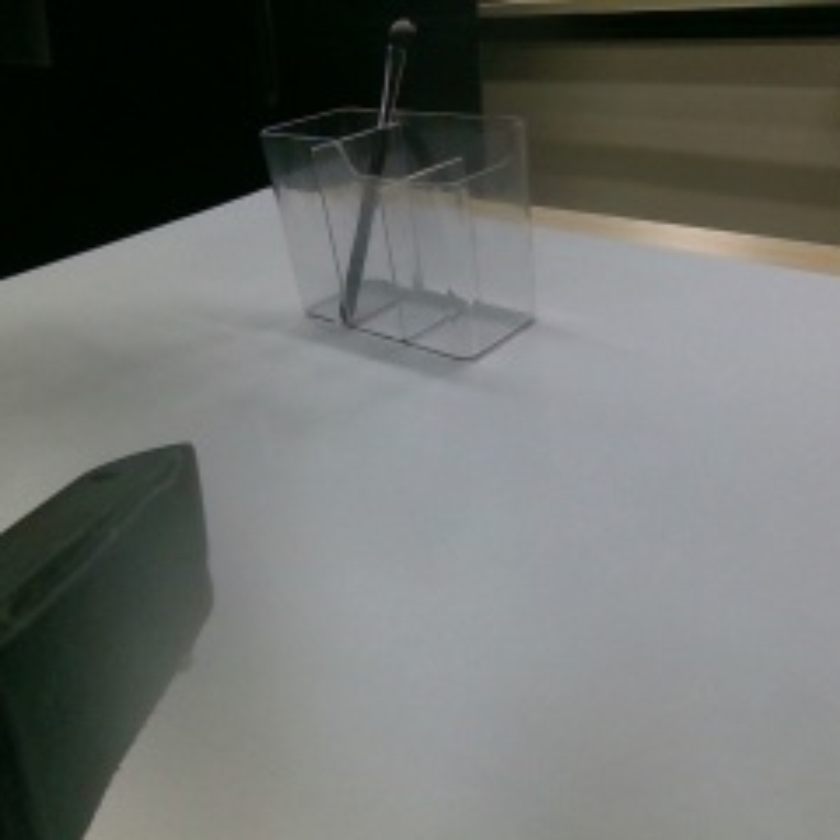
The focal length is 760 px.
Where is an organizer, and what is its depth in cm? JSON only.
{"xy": [400, 194], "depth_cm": 33.3}
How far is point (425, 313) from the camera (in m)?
0.363
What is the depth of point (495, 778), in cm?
18.1
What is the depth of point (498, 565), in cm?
24.3
